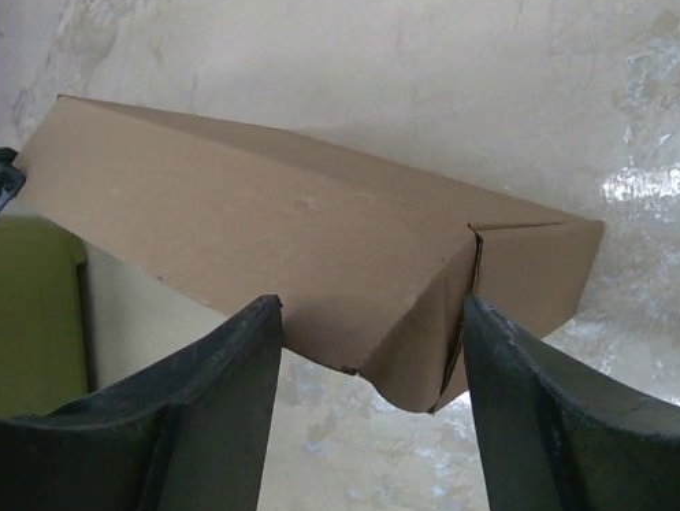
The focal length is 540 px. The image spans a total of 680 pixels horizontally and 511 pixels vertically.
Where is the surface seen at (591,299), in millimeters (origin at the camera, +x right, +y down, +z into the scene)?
(150, 26, 312)

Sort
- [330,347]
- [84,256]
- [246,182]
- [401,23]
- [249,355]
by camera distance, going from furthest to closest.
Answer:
1. [84,256]
2. [401,23]
3. [246,182]
4. [330,347]
5. [249,355]

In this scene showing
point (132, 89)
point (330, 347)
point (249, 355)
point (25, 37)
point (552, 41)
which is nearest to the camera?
point (249, 355)

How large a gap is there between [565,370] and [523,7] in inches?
12.03

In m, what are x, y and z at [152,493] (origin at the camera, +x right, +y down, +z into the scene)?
(-0.022, 0.028, 0.066)

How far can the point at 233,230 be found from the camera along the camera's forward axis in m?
0.19

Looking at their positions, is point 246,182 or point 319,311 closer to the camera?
point 319,311

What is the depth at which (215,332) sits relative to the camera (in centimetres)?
11.4

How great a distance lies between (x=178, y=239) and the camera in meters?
0.20

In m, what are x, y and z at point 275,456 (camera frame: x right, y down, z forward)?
(-0.055, 0.172, 0.470)

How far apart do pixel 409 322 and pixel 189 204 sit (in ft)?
0.34

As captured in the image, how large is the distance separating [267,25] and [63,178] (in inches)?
10.19

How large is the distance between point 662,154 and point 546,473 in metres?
0.27

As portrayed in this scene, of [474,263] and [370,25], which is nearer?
[474,263]

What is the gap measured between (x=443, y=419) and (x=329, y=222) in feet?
0.82

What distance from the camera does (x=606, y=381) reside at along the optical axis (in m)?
0.08

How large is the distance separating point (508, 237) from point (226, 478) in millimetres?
117

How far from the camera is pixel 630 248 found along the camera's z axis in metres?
0.30

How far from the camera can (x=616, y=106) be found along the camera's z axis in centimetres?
29.8

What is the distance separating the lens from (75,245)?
24.53 inches

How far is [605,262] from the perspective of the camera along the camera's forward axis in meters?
0.31

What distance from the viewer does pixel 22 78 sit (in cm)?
70.4

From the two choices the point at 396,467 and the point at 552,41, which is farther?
the point at 396,467
